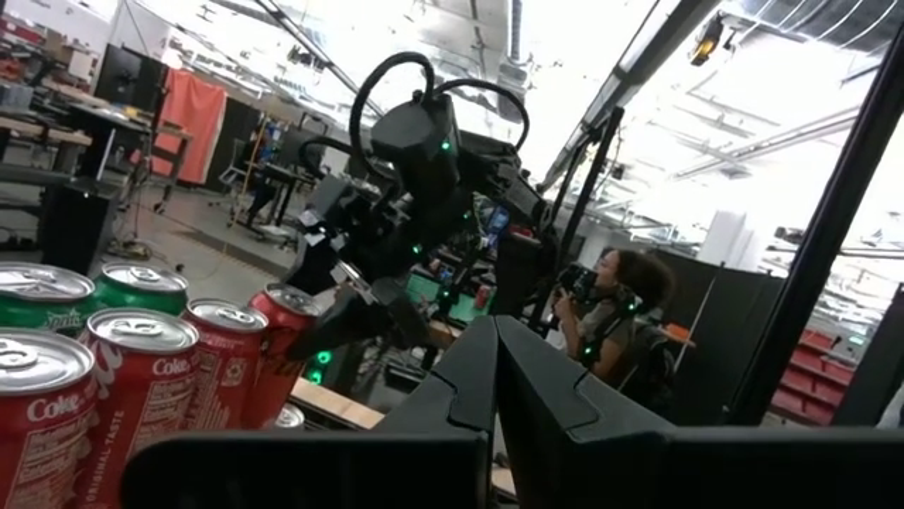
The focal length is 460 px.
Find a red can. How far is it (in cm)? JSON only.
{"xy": [284, 303], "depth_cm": 36.5}
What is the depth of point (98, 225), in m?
2.846
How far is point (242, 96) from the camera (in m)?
5.187
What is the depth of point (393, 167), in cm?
38.7
